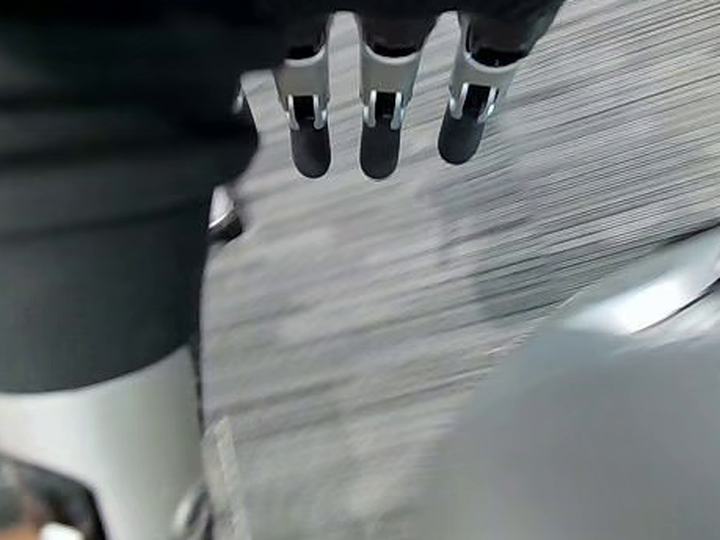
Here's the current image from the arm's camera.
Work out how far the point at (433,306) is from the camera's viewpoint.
About 59.2 centimeters.
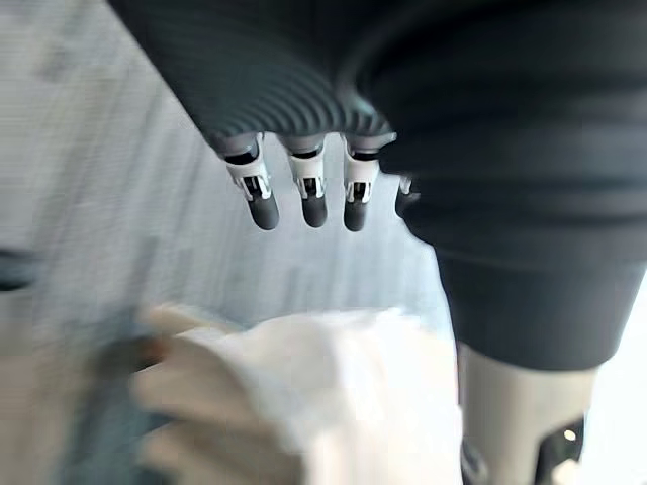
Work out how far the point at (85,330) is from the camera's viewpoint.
About 51.1 centimeters.
